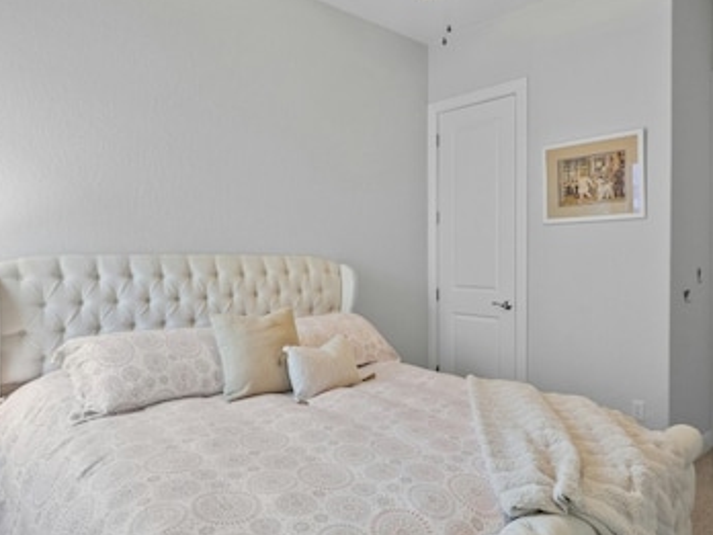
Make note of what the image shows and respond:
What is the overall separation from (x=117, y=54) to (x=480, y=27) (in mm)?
2567

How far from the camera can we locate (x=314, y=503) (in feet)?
4.43

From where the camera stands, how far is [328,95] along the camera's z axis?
3705 millimetres

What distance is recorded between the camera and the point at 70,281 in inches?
100

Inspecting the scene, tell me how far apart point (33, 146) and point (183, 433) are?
1605mm

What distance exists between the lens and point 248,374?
2.38 metres

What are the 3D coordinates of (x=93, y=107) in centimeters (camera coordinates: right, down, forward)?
(-131, -80, 271)

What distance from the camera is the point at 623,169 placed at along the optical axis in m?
3.27

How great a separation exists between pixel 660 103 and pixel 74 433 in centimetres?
335

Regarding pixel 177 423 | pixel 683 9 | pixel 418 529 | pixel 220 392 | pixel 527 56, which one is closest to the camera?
pixel 418 529

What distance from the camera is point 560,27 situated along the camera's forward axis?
3539 millimetres

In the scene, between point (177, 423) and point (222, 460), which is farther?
point (177, 423)

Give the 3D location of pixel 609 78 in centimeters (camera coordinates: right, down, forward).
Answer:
(157, -117, 333)

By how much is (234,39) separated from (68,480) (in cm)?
255

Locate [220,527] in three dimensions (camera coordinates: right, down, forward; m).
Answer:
(-0.30, 0.58, 1.23)

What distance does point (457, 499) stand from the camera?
142 centimetres

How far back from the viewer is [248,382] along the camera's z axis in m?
2.37

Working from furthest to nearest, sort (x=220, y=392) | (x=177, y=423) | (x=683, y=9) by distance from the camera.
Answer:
(x=683, y=9)
(x=220, y=392)
(x=177, y=423)

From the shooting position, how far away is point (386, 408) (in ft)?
7.13

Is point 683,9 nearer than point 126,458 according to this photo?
No

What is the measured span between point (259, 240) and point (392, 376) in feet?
4.03

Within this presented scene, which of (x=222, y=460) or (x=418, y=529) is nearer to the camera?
(x=418, y=529)

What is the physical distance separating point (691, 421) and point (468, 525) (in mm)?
2632
